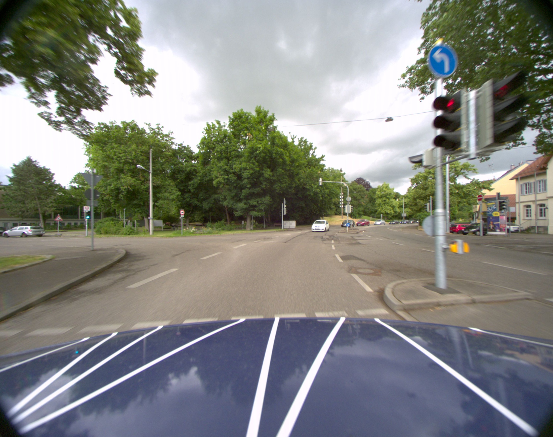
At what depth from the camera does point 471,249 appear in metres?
11.6

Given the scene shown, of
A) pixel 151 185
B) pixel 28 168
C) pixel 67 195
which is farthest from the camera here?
pixel 67 195

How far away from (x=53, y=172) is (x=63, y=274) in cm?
5914

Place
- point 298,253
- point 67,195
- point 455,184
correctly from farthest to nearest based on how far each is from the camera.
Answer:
1. point 67,195
2. point 455,184
3. point 298,253

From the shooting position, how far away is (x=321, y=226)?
24.2 meters

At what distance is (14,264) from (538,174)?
5028 centimetres

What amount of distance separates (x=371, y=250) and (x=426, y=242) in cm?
778

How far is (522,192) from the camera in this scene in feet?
98.0

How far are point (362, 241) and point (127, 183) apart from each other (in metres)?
26.9

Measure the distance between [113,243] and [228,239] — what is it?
8.95 meters

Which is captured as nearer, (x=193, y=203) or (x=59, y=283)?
(x=59, y=283)

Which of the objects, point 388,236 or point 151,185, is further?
point 151,185

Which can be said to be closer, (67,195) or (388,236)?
(388,236)

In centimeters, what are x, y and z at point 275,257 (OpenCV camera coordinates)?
(-8, 169, 892)

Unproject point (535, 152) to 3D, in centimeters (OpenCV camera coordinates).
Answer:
(1820, -482, 1372)

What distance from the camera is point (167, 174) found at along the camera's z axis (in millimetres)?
28283

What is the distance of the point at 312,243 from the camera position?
1402cm

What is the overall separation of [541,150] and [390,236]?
11.6 metres

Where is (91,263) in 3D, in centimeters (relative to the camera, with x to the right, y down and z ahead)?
(-706, 161, 736)

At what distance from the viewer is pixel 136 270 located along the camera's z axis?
22.3 feet

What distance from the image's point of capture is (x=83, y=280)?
531 centimetres

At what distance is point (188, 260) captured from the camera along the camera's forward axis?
812cm

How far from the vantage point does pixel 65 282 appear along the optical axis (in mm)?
5069
